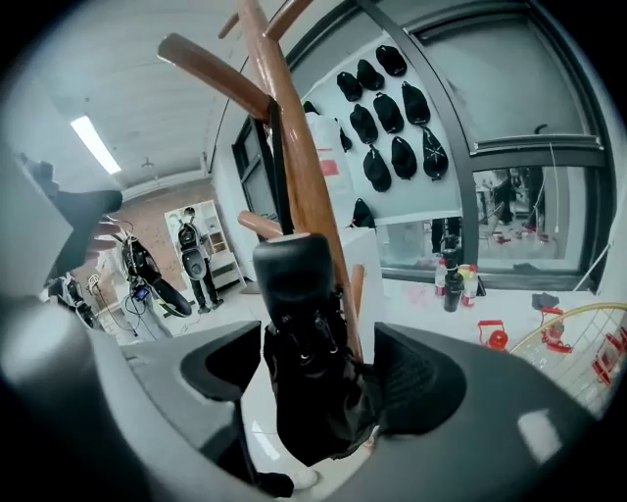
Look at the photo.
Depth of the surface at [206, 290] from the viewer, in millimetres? 2205mm.
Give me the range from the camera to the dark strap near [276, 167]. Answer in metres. 0.093m.
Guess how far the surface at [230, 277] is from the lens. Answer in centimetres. 280.7cm.
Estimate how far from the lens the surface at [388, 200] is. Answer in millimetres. 849mm.
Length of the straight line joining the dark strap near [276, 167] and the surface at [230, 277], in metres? 3.263m.
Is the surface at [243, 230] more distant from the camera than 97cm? Yes.
